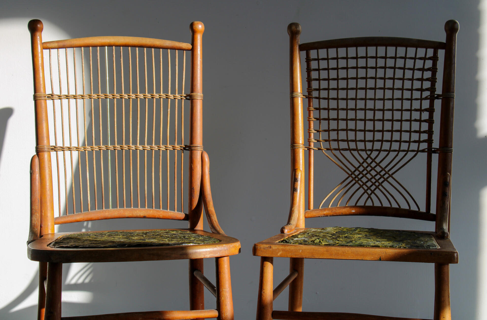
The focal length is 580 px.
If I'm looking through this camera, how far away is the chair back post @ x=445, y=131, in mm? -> 1222 millimetres
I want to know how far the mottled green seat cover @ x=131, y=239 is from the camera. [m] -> 1.106 metres
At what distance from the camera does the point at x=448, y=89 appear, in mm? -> 1224 millimetres
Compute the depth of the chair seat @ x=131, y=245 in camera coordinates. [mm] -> 1045 millimetres
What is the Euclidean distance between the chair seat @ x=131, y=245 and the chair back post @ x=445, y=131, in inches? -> 27.3 inches
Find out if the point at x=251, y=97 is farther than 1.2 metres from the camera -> yes
